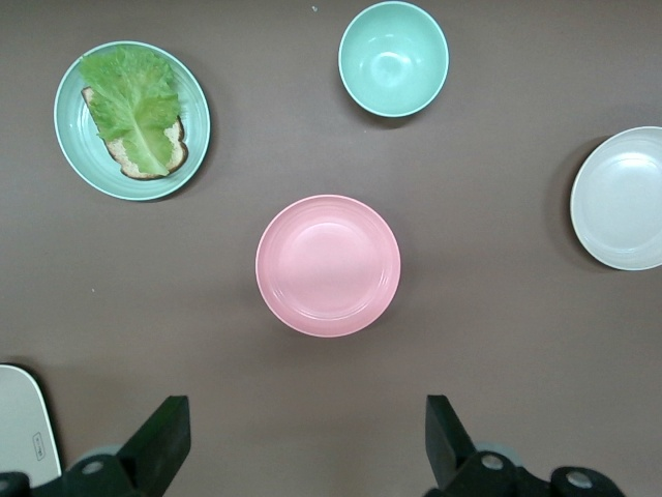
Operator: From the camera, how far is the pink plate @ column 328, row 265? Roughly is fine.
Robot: I'd say 57 centimetres.
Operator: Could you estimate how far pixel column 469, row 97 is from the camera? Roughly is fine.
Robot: Roughly 54 centimetres from the viewpoint.
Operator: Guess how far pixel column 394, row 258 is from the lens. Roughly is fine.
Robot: About 55 centimetres from the camera.
